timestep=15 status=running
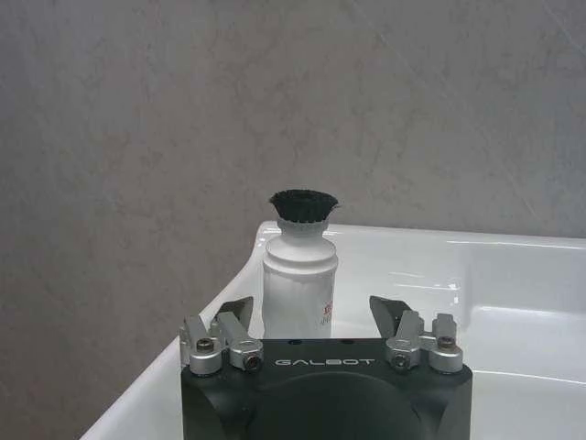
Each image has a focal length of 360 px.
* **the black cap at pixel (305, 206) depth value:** 17 cm
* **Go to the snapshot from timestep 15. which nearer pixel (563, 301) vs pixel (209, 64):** Pixel (563, 301)
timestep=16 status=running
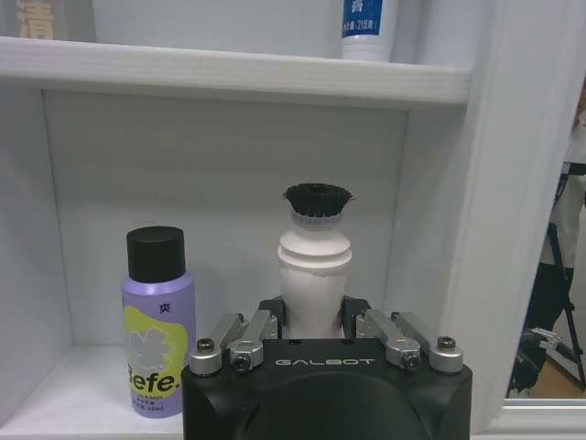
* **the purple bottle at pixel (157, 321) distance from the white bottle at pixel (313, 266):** 11 cm
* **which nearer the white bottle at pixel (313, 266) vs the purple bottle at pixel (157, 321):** The white bottle
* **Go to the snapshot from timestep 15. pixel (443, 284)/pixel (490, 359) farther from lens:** Pixel (443, 284)
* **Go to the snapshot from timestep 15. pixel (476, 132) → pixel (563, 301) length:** 18 cm
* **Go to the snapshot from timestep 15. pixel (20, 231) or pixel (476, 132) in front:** Pixel (476, 132)
